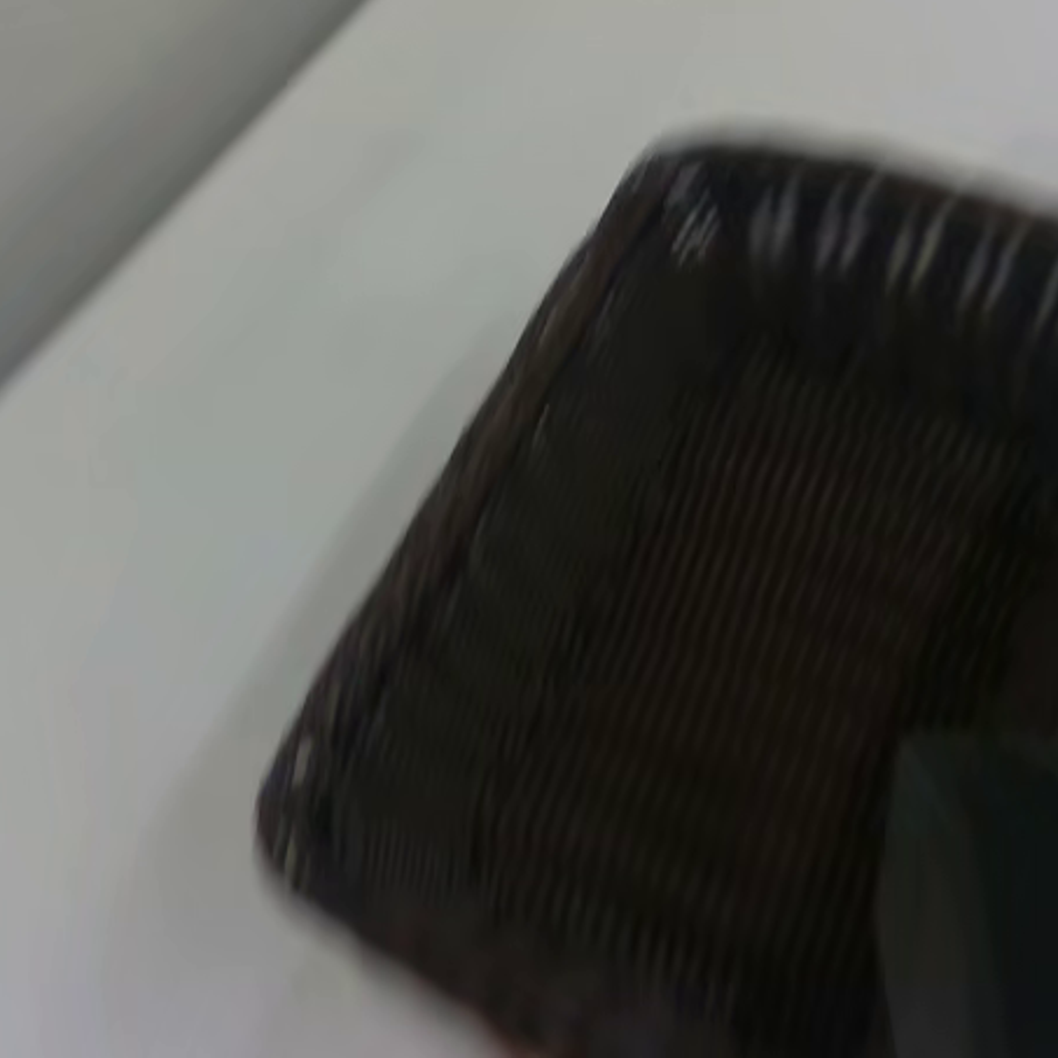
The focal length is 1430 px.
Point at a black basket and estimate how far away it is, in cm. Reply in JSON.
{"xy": [741, 638], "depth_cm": 54.9}
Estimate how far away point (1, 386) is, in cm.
75.6
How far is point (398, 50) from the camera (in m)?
0.77
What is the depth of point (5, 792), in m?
0.61
